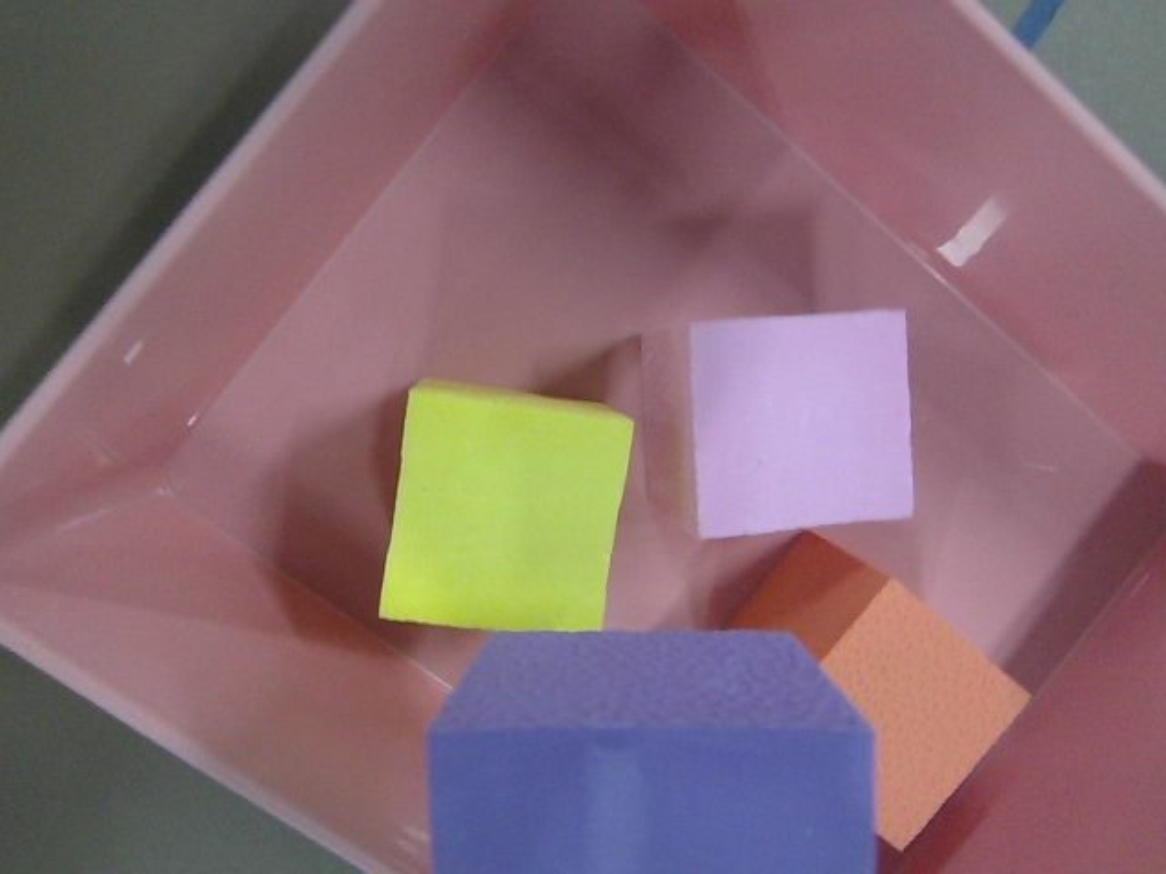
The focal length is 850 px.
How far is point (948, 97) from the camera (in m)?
0.22
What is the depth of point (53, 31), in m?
0.26
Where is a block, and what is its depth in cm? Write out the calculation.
Pixel: (593, 751)
Edges: (429, 752), (871, 752)
Apparent size = 871 − 429 = 442 px
Actual size ≈ 5.1 cm
Depth = focal length × actual size ÷ apparent size = 850 × 5.1 ÷ 442 = 9.8 cm
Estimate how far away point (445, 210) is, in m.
0.27
